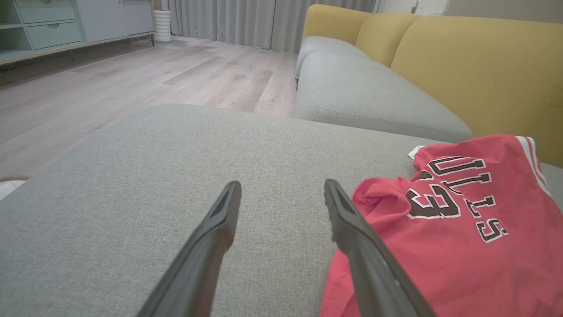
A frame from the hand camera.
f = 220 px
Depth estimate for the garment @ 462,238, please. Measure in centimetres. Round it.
20 cm

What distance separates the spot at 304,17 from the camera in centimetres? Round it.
321 cm

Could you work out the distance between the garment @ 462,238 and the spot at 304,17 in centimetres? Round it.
383 cm

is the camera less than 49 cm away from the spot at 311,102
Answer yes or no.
No

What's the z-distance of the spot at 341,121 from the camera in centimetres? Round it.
65 cm

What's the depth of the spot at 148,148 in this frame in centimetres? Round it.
31 cm

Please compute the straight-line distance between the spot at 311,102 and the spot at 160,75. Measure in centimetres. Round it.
161 cm

